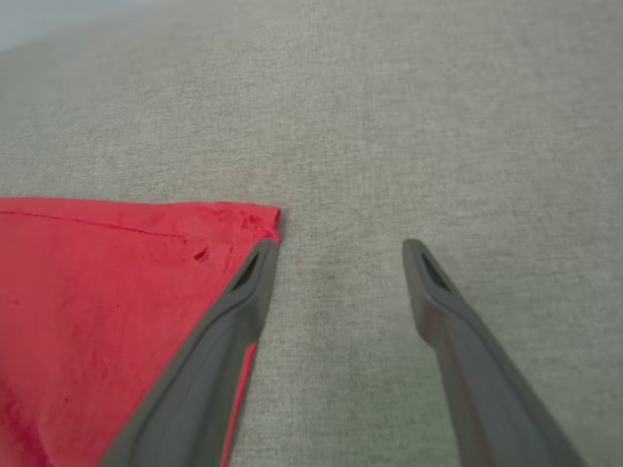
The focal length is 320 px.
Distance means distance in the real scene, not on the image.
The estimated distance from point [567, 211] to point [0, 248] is 30 cm.
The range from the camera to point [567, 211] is 13 cm.
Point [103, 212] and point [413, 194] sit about 17 cm from each other.
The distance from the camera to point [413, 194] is 15 cm.
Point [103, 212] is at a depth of 18 cm.
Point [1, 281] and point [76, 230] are 5 cm apart.
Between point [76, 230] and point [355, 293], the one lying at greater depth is point [76, 230].
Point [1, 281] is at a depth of 18 cm.
